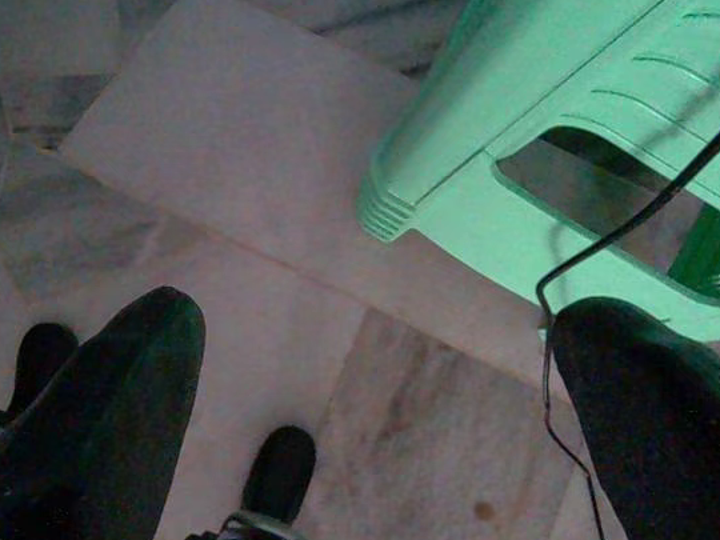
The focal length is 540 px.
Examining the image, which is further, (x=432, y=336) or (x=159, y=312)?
(x=432, y=336)

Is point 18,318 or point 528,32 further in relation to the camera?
point 18,318

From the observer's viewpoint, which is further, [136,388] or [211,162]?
[211,162]

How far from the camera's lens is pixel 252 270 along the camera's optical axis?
66.5 centimetres

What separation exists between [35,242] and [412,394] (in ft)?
1.643

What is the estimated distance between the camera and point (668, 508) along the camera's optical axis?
0.071 meters

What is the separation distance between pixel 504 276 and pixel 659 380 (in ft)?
1.603

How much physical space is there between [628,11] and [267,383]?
538 millimetres

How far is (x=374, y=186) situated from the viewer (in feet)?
1.741

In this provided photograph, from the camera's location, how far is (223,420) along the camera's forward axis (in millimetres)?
641

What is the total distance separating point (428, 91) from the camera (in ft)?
1.266

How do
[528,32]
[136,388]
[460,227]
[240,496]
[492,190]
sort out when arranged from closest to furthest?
[136,388], [528,32], [492,190], [460,227], [240,496]

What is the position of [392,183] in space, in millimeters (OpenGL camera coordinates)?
(28, 77, -484)

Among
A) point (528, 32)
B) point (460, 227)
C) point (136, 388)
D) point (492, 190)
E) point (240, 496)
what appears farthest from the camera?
point (240, 496)

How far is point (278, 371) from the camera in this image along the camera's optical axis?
653 mm

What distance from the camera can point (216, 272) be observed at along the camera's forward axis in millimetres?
661

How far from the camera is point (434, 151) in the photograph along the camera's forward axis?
402 mm

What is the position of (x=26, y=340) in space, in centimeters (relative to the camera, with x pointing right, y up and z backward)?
(-39.4, -8.3, -61.6)

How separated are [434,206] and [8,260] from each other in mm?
525

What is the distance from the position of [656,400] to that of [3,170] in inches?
30.27

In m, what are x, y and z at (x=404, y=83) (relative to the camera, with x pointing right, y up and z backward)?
(0.057, 0.242, -0.707)

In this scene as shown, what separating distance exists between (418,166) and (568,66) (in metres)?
0.176

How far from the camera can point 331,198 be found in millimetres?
681
